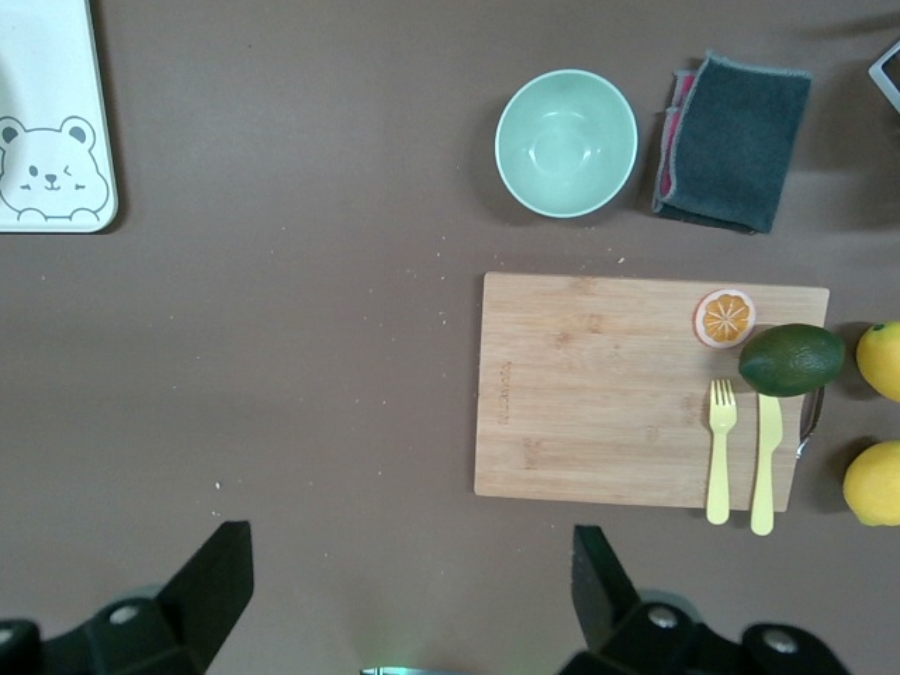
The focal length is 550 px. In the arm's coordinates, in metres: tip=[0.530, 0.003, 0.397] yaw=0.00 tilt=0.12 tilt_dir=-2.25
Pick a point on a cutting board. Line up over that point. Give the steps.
Cutting board: pixel (633, 387)
Spot straight below the gripper: (467, 318)
Offset right in the picture ≈ 0.166 m
Offset up in the picture ≈ -0.068 m
Picture right, in the arm's axes = (cos(yaw), sin(yaw)) = (cos(0.00), sin(0.00)) = (1.000, 0.000)
Picture up, in the arm's axes = (-sin(yaw), cos(yaw)) = (0.000, 1.000)
Move = offset right × picture right + offset up × picture up = 0.166 × (1.000, 0.000) + (-0.068) × (0.000, 1.000) = (0.166, -0.068) m
Target = tip + move = (0.530, 0.003) + (0.166, -0.068) = (0.696, -0.065) m
Length of the move = √(0.166² + (-0.068)²) = 0.179 m
Lined up to begin with (within 0.02 m)? 0.179 ≥ 0.02, so no
